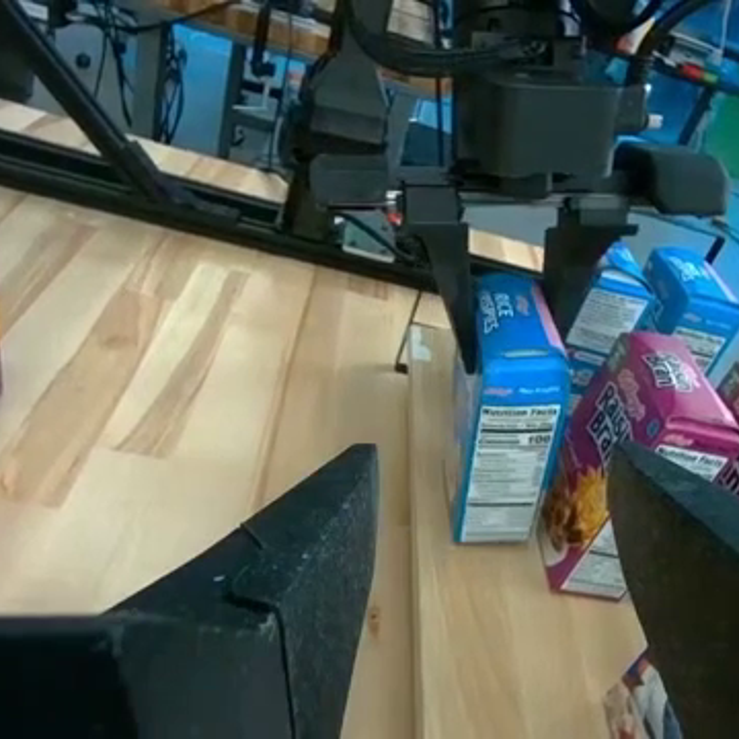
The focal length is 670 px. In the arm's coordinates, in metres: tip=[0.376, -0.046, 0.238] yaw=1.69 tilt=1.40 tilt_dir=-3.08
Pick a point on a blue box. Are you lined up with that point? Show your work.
Blue box: at (512, 399)
Spot straight below the gripper: below the picture
Error right in the picture ≈ 0.044 m
Error up in the picture ≈ 0.156 m
Picture right, in the arm's axes = (cos(yaw), sin(yaw)) = (cos(1.69), sin(1.69)) = (-0.119, 0.993)
Picture up, in the arm's axes = (-sin(yaw), cos(yaw)) = (-0.993, -0.119)
Move = error right × picture right + error up × picture up = 0.044 × (-0.119, 0.993) + 0.156 × (-0.993, -0.119) = (-0.160, 0.025) m
New position = tip + move = (0.376, -0.046) + (-0.160, 0.025) = (0.216, -0.021) m
Distance to move = √((-0.160)² + 0.025²) = 0.162 m
Lined up (within 0.02 m)? 0.162 ≥ 0.02, so no
